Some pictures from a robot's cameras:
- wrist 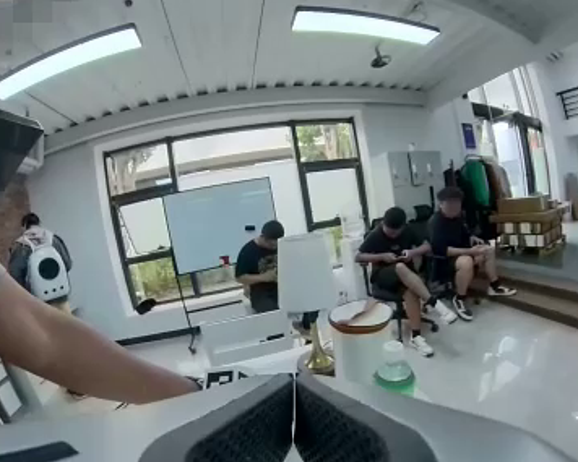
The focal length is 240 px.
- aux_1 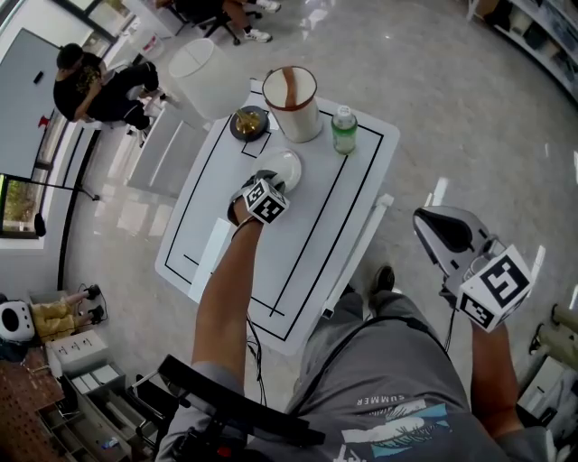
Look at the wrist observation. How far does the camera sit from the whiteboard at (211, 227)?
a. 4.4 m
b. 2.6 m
b

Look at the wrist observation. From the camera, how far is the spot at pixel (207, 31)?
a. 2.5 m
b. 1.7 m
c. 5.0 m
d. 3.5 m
b

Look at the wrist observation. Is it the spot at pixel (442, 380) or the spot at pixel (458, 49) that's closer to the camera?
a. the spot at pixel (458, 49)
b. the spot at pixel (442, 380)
b

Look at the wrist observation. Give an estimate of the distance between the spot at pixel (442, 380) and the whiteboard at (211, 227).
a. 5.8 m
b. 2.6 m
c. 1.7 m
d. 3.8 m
b

